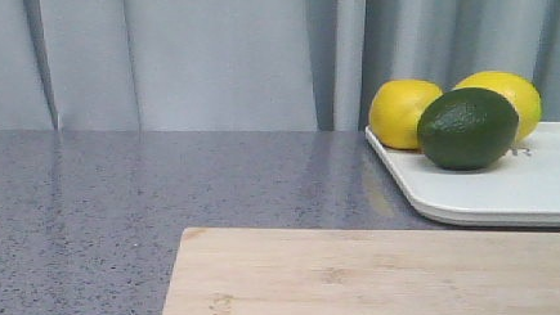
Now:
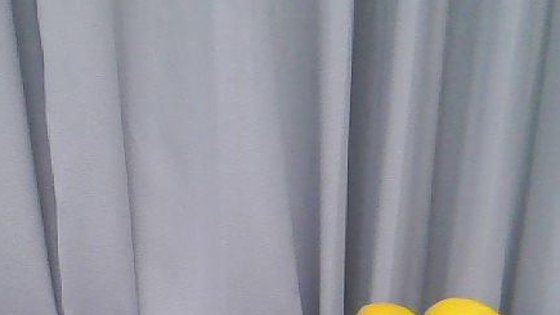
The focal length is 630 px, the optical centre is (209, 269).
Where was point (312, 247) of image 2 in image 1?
[327, 24]
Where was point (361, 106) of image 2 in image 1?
out of view
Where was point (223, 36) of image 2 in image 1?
out of view
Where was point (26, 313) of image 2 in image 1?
[16, 110]
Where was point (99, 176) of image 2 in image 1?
out of view
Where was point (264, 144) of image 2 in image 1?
out of view
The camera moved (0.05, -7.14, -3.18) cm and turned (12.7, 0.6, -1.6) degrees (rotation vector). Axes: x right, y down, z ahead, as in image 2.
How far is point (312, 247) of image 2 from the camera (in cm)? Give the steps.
Match in image 1: (327, 24)
Lens distortion: small
Without the rotation = (327, 24) rotated by (-12.7, -0.6, 1.6) degrees = (318, 178)
Shift in y = 178 - 247 = -69 px
Pixels from centre = 178 - 269 = -91 px
Depth = (focal length · move down - pixels from centre · move ahead) / shift = (630 · (-7.14) - (-91) · (-3.18)) / (-69) = (-4498.2 - 289.38) / (-69) = -4787.58 / (-69) = 69.4 cm
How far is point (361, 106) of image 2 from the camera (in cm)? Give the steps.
Match in image 1: out of view, so can't triangulate
Depth by eye ≈ 67.5 cm
